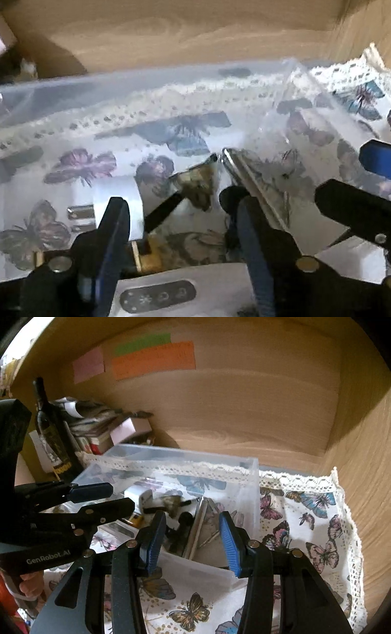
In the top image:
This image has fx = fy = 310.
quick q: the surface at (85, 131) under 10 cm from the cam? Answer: no
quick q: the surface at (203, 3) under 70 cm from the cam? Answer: yes
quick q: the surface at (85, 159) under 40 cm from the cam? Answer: yes
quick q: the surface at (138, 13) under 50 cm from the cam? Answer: yes
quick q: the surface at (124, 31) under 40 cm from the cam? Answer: yes
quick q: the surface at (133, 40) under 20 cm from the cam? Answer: no
